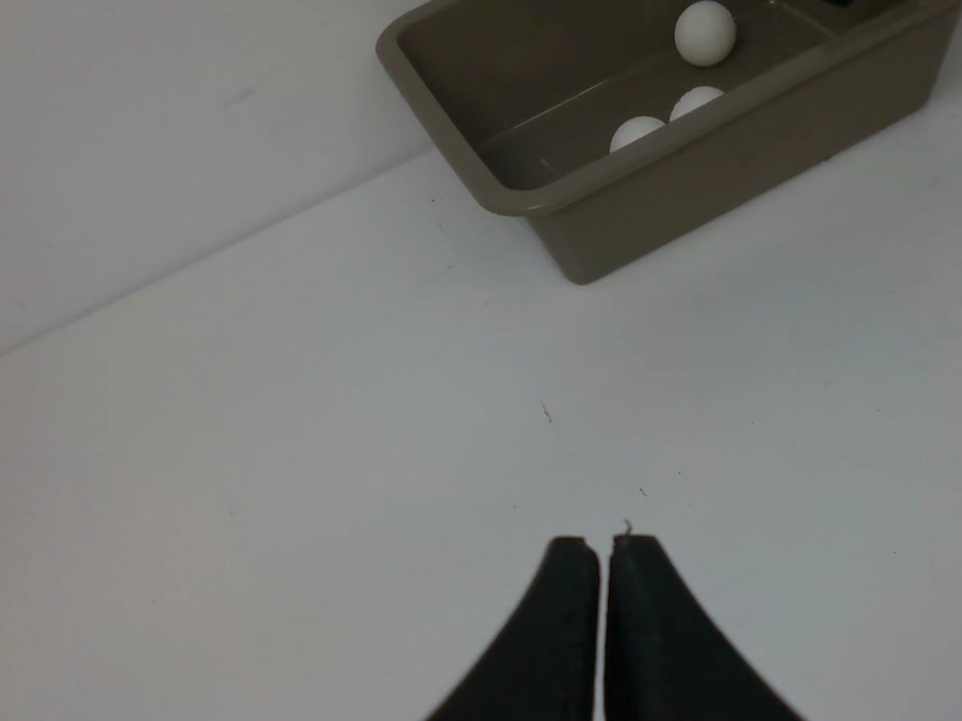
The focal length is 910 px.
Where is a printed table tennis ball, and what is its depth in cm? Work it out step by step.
Pixel: (711, 38)
Edge pixels: (674, 33), (735, 33)
Size in the image = 735 - 674 = 61 px
True size ≈ 3.9 cm
Distance from the camera = focal length · true size / size in the image = 910 · 3.9 / 61 = 58.2 cm
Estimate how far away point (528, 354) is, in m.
0.48
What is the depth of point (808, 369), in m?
0.44
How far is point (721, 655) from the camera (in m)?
0.09
